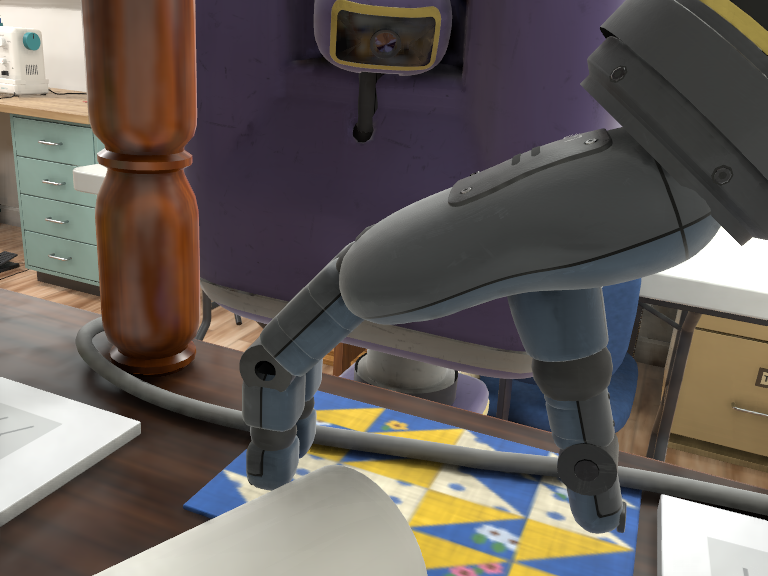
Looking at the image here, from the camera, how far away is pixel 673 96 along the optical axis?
0.462 ft

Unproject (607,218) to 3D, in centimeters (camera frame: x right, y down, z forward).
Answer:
(4.6, -1.4, 14.7)

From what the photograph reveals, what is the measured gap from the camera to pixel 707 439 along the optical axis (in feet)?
6.770

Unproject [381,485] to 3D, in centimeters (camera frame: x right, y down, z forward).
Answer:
(-0.1, 7.5, 26.8)

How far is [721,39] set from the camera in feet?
0.440

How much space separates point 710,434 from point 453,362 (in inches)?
66.51

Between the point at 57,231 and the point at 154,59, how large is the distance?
2.849 meters

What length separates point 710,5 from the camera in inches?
5.50

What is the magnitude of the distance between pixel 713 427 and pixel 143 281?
2.068m

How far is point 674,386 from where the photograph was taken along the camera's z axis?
152.9 centimetres

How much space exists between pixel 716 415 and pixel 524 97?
1.798 metres

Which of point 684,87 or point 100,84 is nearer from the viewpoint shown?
point 684,87

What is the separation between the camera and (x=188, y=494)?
25.8cm

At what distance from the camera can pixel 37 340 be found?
0.370 meters

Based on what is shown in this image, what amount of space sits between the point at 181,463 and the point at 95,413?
4.8cm

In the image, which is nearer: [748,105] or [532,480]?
[748,105]

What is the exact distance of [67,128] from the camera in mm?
2687

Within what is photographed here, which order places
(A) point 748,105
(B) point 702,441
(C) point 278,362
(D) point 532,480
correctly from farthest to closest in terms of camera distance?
1. (B) point 702,441
2. (D) point 532,480
3. (C) point 278,362
4. (A) point 748,105

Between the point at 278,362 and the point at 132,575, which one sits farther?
the point at 278,362

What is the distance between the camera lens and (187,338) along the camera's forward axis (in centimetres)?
34.1

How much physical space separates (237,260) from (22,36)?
2810 mm

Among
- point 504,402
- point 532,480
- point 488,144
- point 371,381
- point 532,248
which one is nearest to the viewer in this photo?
point 532,248

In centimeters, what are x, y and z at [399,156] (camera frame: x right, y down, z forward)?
(1.3, -11.3, 60.9)
